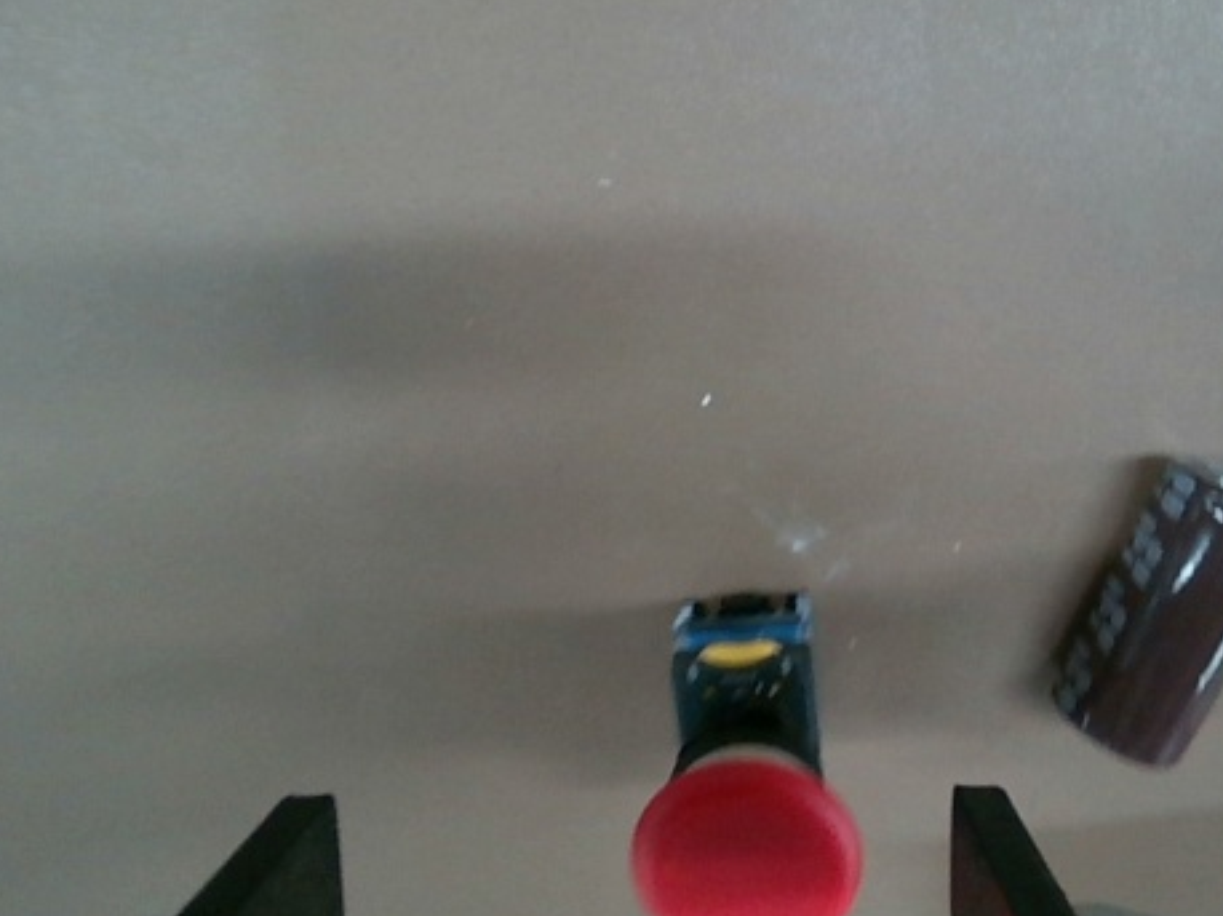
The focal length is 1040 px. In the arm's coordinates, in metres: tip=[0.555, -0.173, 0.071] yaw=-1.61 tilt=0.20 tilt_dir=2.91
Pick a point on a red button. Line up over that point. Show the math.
Red button: pixel (749, 861)
Spot straight below the gripper: (655, 787)
Offset right in the picture ≈ 0.015 m
Offset up in the picture ≈ -0.011 m
Picture right, in the arm's axes = (cos(yaw), sin(yaw)) = (cos(-1.61), sin(-1.61)) = (-0.039, -0.999)
Picture up, in the arm's axes = (-sin(yaw), cos(yaw)) = (0.999, -0.039)
Move = offset right * picture right + offset up * picture up = 0.015 * (-0.039, -0.999) + (-0.011) * (0.999, -0.039) = (-0.012, -0.015) m
Target = tip + move = (0.555, -0.173) + (-0.012, -0.015) = (0.543, -0.188) m
Distance to move = sqrt((-0.012)^2 + (-0.015)^2) = 0.019 m
Lined up before the move (within 0.02 m)? 0.019 < 0.02, so yes
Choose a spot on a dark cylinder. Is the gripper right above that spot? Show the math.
Dark cylinder: pixel (1181, 612)
Spot straight below the gripper: (655, 787)
Offset right in the picture ≈ 0.104 m
Offset up in the picture ≈ 0.008 m
Picture right, in the arm's axes = (cos(yaw), sin(yaw)) = (cos(-1.61), sin(-1.61)) = (-0.039, -0.999)
Picture up, in the arm's axes = (-sin(yaw), cos(yaw)) = (0.999, -0.039)
Move = offset right * picture right + offset up * picture up = 0.104 * (-0.039, -0.999) + 0.008 * (0.999, -0.039) = (0.004, -0.104) m
Target = tip + move = (0.555, -0.173) + (0.004, -0.104) = (0.559, -0.277) m
Distance to move = sqrt(0.004^2 + (-0.104)^2) = 0.104 m
Lined up (within 0.02 m)? 0.104 >= 0.02, so no
